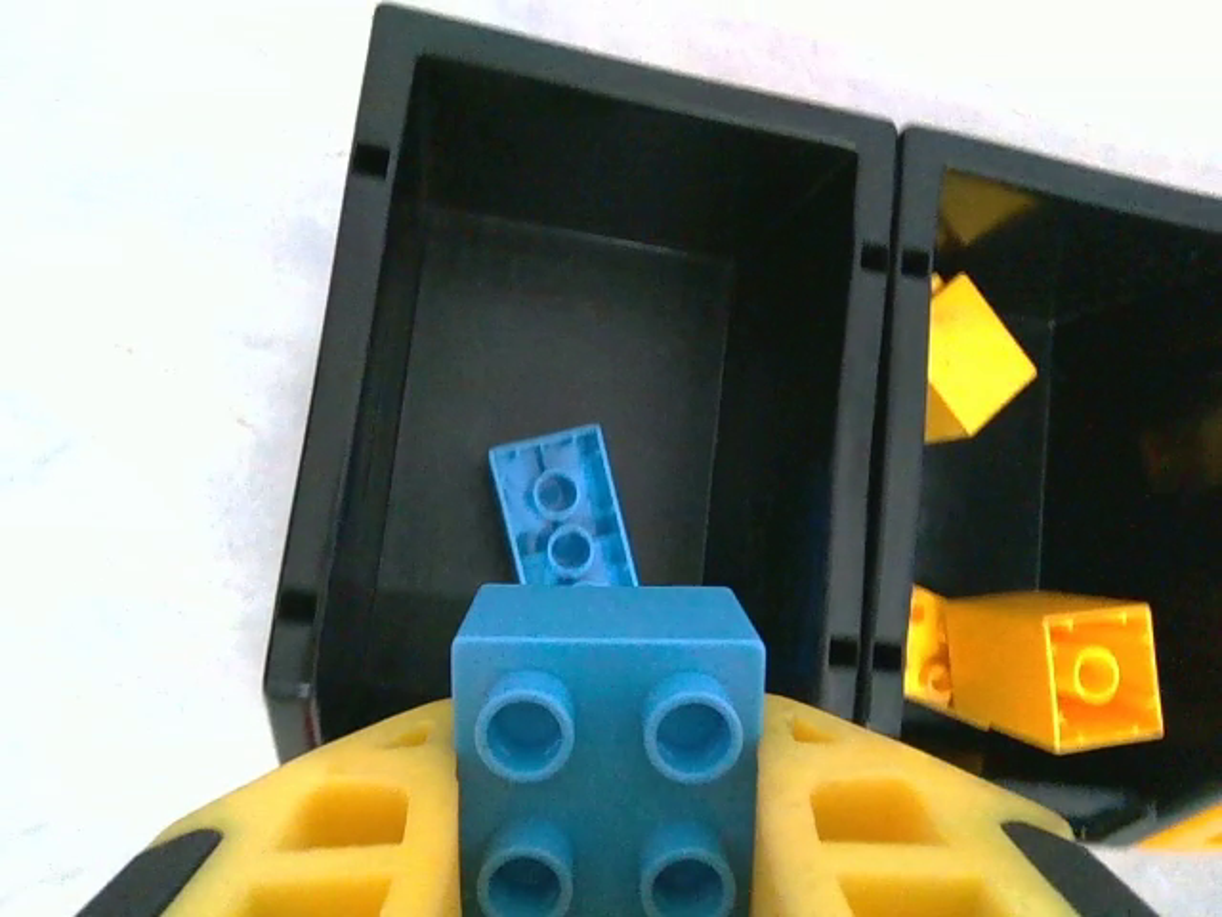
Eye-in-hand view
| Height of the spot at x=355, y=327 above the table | 3.1 in. |
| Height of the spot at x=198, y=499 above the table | 0.0 in. |
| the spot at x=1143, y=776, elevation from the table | 1.8 in. |
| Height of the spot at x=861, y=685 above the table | 3.1 in. |
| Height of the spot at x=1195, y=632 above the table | 2.3 in. |
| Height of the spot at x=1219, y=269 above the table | 2.5 in. |
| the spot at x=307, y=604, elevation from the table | 3.1 in. |
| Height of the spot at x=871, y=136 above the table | 3.1 in. |
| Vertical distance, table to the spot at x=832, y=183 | 2.6 in. |
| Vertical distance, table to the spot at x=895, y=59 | 0.0 in. |
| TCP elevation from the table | 5.4 in. |
